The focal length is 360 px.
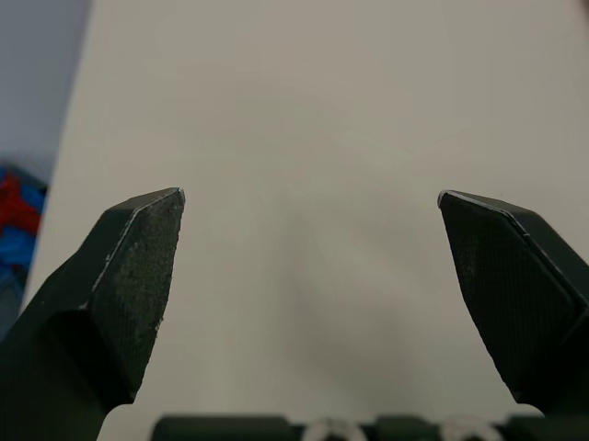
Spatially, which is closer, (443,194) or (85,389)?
(85,389)

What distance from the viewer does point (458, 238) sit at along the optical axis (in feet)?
0.289

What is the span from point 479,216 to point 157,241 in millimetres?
71

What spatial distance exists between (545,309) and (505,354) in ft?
0.048

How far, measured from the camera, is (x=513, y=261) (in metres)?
0.067

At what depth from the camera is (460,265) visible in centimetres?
8.7

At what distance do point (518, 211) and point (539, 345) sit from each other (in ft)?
0.083

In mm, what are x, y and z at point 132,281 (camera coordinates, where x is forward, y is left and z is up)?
(66, 30, -11)

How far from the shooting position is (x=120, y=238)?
0.208ft

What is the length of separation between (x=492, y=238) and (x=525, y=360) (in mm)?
24

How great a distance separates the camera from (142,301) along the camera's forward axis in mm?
71

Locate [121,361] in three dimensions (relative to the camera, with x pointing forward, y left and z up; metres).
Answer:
(0.063, 0.030, -0.025)

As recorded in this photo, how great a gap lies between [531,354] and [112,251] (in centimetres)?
7.6

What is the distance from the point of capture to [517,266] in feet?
0.218

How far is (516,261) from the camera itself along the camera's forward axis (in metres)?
0.067

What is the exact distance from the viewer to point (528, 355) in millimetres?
64

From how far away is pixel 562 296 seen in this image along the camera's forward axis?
57 mm

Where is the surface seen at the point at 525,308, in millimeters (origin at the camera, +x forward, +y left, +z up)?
(64, -42, -16)

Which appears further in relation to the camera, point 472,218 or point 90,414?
point 472,218

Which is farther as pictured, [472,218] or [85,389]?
[472,218]
